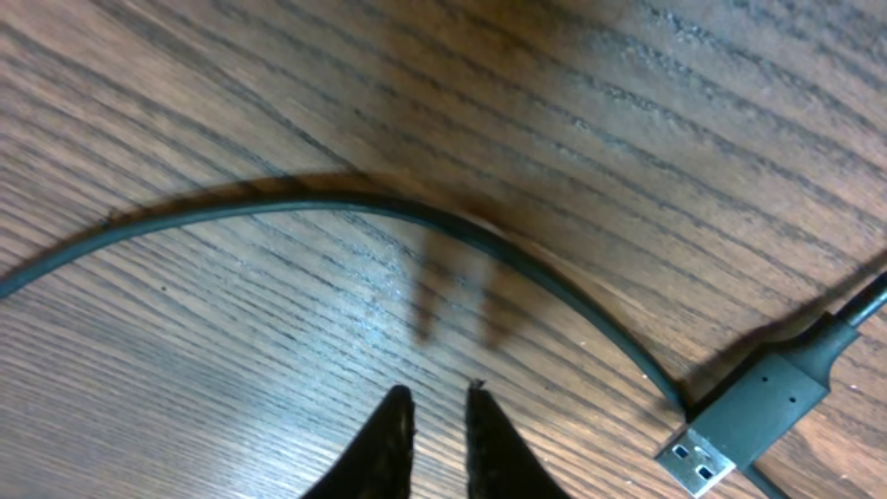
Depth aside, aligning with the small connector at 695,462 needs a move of 58 mm to the right and 16 mm down.
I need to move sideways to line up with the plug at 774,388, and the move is 70 mm to the right.
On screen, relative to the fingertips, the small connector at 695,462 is lower.
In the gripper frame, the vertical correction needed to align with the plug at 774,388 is 5 mm up.
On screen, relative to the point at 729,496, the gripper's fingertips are higher.
